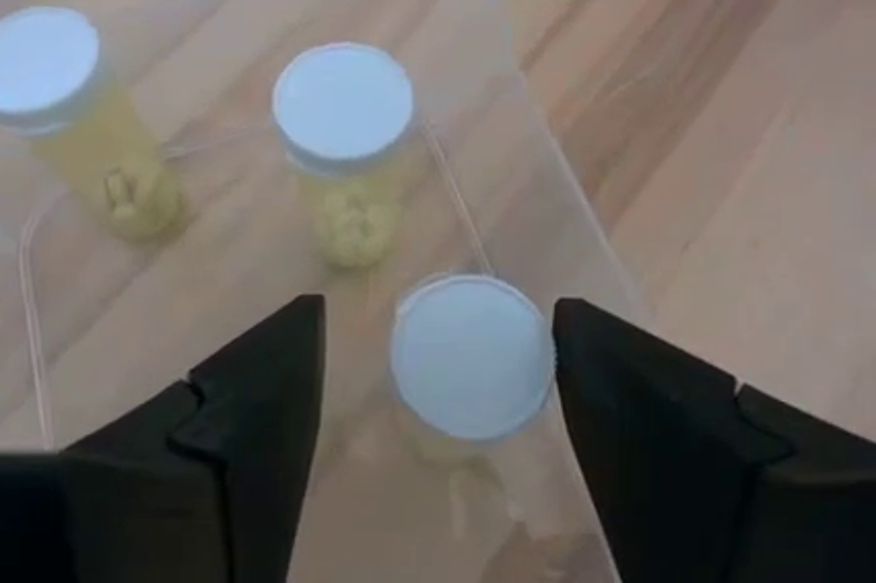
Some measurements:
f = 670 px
Prompt: What movement along the gripper's own three axes takes its tips to the white-capped bottle @ (470, 355)?
Response: 0.4 cm right, 0.4 cm down, 0.0 cm forward

